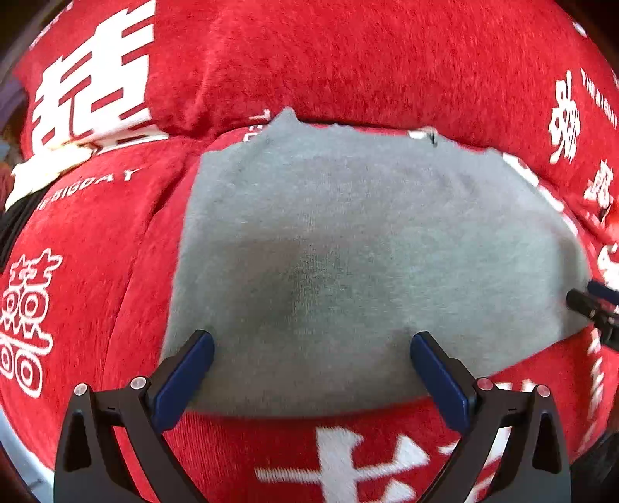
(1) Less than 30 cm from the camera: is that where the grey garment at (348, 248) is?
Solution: Yes
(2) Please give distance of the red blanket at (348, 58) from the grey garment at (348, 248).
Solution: Around 24.0 cm
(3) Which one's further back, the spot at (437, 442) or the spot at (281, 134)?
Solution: The spot at (281, 134)
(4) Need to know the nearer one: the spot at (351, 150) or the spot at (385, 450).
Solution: The spot at (385, 450)
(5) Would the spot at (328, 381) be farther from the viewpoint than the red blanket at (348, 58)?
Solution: No
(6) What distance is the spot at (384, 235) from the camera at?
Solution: Around 14.8 cm
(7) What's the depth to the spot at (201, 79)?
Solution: Around 22.0 cm
